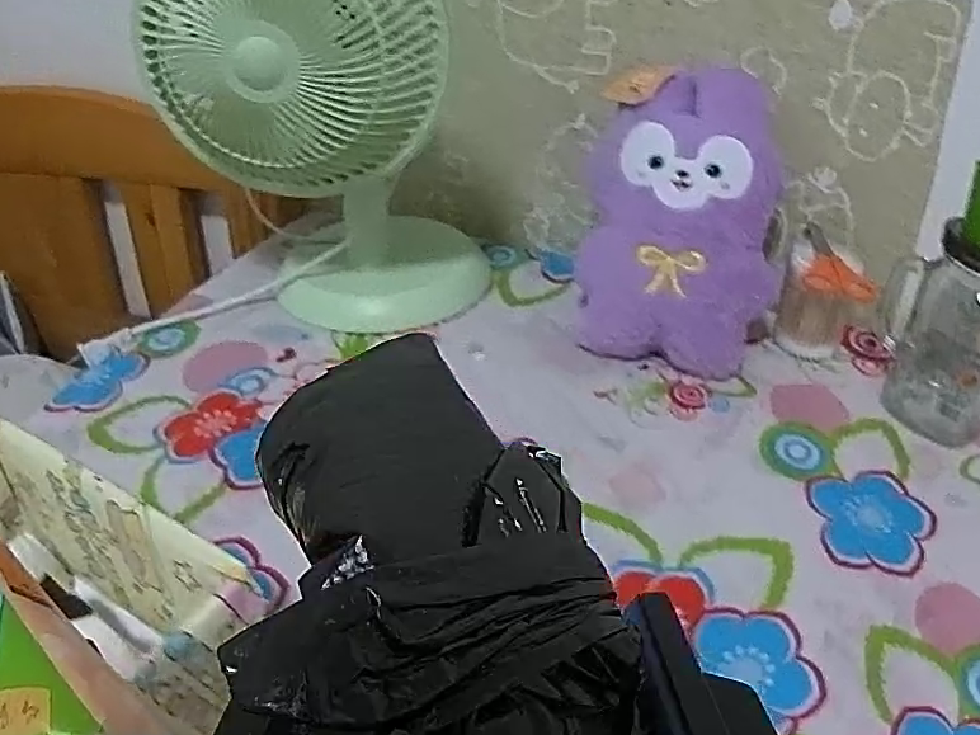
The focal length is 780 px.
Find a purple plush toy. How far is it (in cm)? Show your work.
Location: (677, 273)
Endpoints: (598, 218), (767, 225)
Span in the image = sqrt((767 - 598)^2 + (225 - 218)^2) = 169 px
Actual span ≈ 11.8 cm
Depth = focal length * actual span / span in the image = 780 * 11.8 / 169 = 54.5 cm
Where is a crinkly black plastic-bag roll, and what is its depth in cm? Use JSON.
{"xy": [458, 650], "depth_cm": 8.9}
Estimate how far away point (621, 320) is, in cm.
52.5
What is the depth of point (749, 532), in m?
0.414
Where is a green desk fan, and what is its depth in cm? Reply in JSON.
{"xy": [290, 3], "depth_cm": 38.9}
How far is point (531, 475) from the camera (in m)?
0.114
